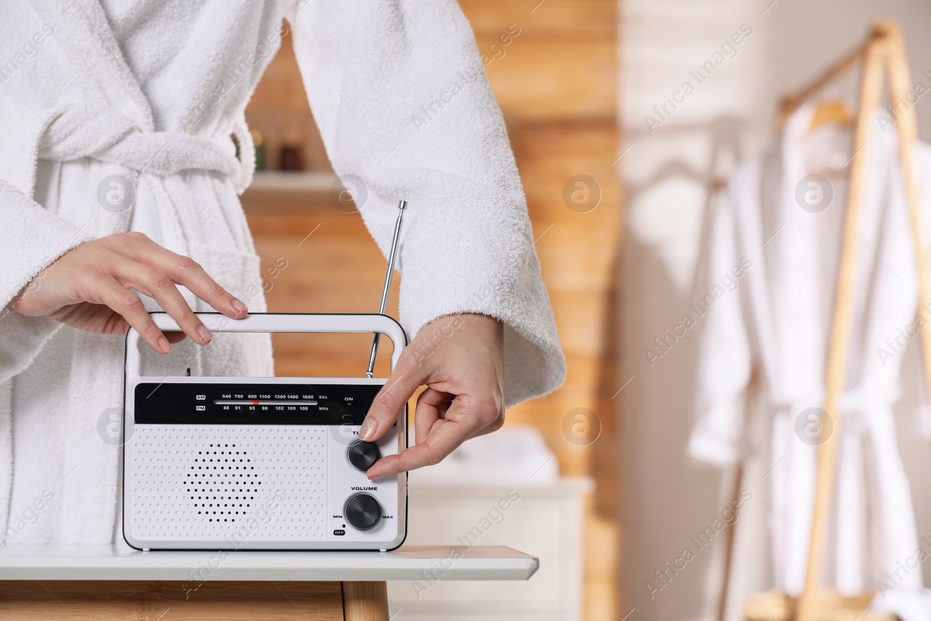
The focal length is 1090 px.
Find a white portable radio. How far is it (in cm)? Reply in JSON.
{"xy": [260, 450], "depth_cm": 83.2}
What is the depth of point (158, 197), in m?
1.025
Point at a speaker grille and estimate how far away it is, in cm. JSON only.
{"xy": [228, 482], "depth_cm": 82.8}
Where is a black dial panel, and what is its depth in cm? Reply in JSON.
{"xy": [252, 402], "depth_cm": 83.6}
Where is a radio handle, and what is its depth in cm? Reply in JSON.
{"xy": [277, 327], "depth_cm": 85.4}
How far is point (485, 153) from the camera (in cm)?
97.1
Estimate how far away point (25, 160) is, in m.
0.963
